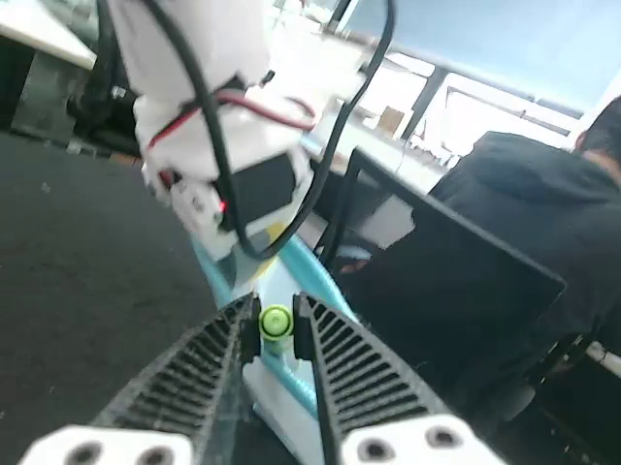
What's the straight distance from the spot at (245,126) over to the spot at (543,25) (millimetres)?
Approx. 2321mm
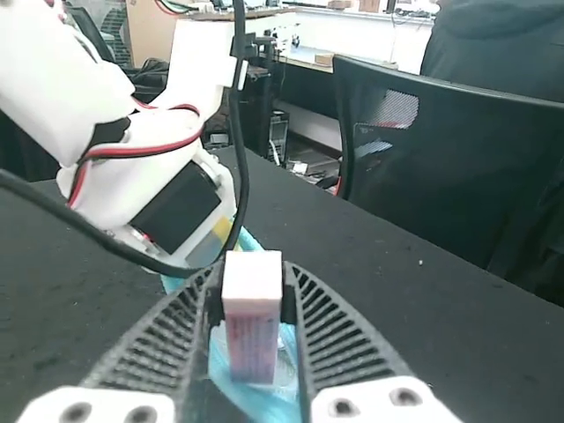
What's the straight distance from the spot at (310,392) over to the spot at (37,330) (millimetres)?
Approx. 333mm
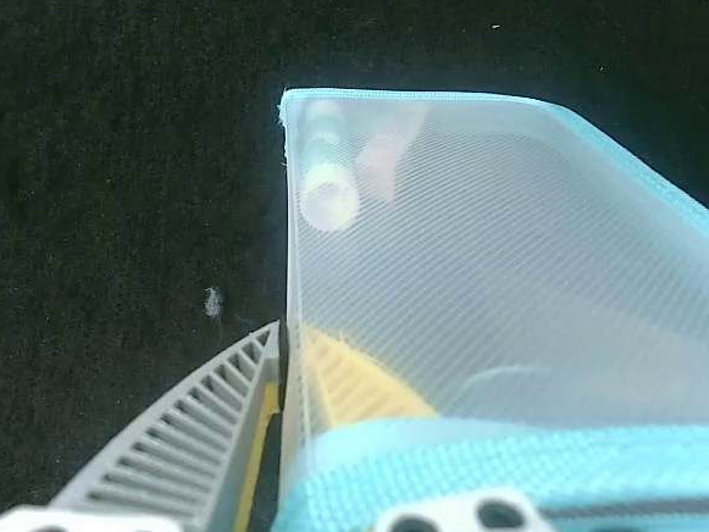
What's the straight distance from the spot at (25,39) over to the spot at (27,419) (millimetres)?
Approx. 171mm
